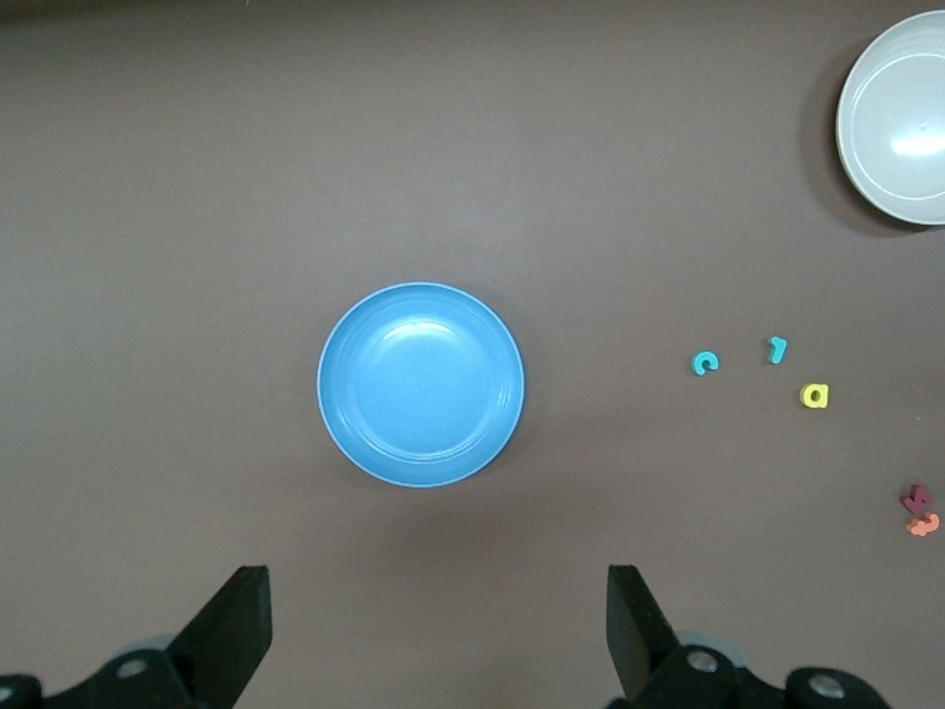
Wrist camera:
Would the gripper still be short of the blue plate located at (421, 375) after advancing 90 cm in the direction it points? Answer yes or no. No
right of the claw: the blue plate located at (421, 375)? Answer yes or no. No
